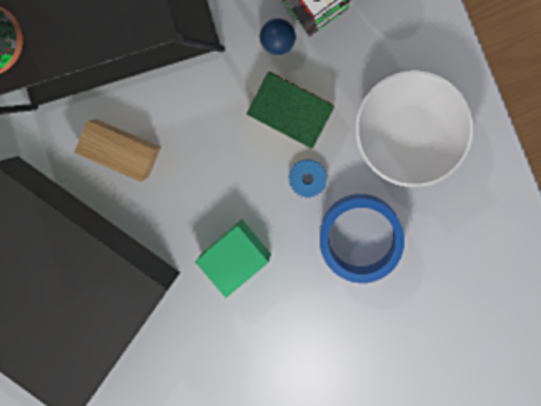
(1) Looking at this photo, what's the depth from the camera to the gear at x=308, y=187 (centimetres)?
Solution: approximately 112.3cm
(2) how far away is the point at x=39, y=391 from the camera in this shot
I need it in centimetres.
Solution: approximately 109.4cm
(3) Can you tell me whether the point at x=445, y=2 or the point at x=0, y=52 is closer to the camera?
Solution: the point at x=0, y=52
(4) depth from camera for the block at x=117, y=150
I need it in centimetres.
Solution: approximately 110.0cm
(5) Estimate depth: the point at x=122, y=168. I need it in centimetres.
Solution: approximately 110.2cm
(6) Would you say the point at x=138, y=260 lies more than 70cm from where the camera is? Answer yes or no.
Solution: yes
